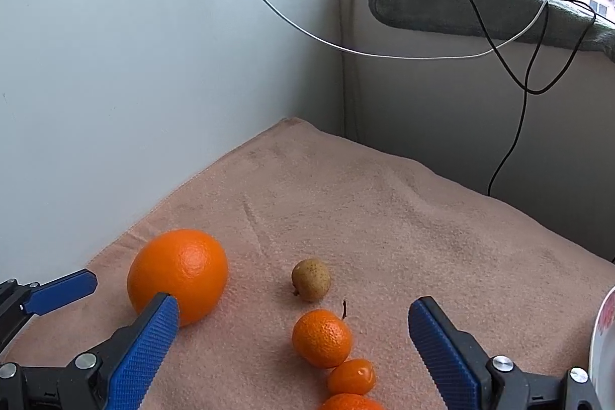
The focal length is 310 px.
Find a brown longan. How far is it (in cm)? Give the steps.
Pixel: (311, 280)
Edge pixels: (304, 259), (318, 302)
Apparent size = √((318 - 304)² + (302 - 259)²) = 45 px
Real size ≈ 3.1 cm
Distance from the camera = focal length × real size / apparent size = 310 × 3.1 / 45 = 21.4 cm
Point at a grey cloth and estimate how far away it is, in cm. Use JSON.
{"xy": [491, 11], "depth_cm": 24.2}
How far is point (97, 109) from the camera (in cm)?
19.8
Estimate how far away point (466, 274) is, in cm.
20.6
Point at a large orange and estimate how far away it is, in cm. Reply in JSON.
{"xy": [178, 274], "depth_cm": 18.1}
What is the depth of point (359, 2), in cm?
35.0
